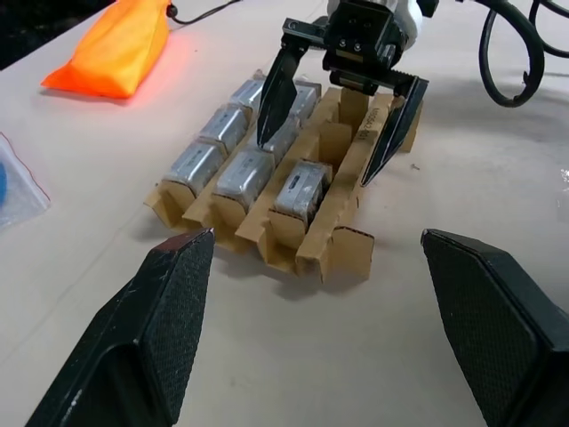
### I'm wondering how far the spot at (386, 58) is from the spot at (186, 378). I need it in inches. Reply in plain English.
Taking depth into account, the spot at (186, 378) and the spot at (386, 58) are 8.0 in apart.

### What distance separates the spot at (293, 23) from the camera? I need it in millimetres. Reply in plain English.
In this image, the depth of the spot at (293, 23) is roughly 227 mm.

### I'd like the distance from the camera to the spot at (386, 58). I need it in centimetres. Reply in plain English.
In this image, the depth of the spot at (386, 58) is roughly 20.9 cm.

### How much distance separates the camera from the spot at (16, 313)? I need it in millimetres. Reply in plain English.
The estimated depth of the spot at (16, 313) from the camera is 252 mm.

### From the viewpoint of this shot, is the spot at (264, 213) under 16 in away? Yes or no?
yes

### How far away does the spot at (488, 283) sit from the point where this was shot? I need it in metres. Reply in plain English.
Relative to the camera, the spot at (488, 283) sits at a depth of 0.071 m.

